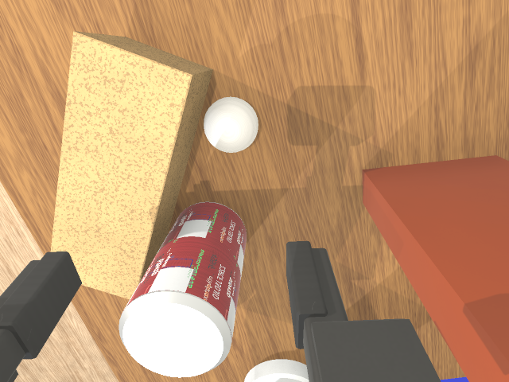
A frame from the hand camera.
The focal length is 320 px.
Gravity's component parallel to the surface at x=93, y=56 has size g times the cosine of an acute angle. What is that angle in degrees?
90
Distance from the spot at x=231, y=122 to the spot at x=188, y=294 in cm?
11
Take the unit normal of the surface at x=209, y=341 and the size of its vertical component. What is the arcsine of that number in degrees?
90
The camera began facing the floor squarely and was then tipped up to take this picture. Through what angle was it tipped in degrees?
23
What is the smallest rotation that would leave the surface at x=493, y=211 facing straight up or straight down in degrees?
90
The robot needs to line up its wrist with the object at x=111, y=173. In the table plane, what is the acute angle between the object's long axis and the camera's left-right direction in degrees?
71
